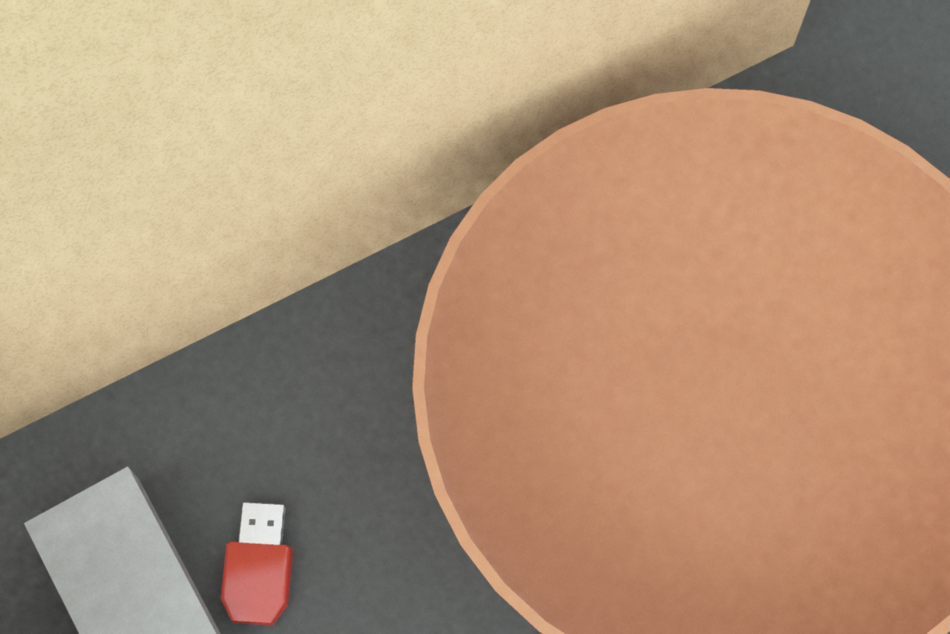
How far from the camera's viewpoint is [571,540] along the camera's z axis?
47.6 cm

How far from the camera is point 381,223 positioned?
1.632ft

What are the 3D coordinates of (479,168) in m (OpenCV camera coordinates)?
(0.001, -0.044, 0.497)

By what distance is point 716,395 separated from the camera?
49.6 cm

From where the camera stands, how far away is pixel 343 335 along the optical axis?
0.507 m

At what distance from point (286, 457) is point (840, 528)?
6.37 inches

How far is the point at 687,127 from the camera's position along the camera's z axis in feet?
1.567

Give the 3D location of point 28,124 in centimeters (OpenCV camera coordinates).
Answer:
(-9.3, -4.0, 35.1)

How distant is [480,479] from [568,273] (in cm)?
7.0

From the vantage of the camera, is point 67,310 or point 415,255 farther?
point 415,255

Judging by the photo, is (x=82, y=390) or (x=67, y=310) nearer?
(x=67, y=310)

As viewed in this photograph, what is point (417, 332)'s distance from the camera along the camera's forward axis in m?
0.444

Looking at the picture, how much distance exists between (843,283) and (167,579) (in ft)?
0.698

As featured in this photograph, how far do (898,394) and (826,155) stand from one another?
0.238 feet

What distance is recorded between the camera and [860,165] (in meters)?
0.474

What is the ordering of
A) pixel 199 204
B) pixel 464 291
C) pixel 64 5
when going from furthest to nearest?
pixel 464 291
pixel 199 204
pixel 64 5

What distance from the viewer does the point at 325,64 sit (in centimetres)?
39.3
